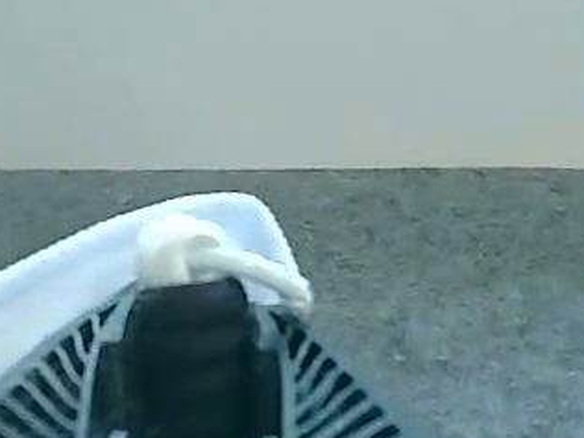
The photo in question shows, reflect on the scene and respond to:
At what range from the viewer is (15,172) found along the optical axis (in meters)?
0.50

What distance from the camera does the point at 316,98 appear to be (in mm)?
488

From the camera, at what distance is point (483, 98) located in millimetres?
488

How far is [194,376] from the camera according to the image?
0.388 ft

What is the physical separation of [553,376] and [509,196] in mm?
133

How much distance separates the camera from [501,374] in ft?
1.19

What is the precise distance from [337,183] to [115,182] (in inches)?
5.21

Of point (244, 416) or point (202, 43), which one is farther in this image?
point (202, 43)

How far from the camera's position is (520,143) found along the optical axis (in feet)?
1.66

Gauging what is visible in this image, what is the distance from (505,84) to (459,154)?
0.170ft

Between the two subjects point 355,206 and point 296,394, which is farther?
point 355,206

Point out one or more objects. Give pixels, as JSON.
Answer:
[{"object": "white knot", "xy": [191, 254]}]

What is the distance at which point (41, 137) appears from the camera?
1.659 feet

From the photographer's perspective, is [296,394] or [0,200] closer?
[296,394]

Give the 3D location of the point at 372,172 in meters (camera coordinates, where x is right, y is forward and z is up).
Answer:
(0.047, 0.492, 0.027)

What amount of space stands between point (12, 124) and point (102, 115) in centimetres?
5.7

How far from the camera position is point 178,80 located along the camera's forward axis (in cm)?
48.2

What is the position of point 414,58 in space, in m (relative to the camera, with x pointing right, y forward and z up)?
(0.070, 0.472, 0.092)
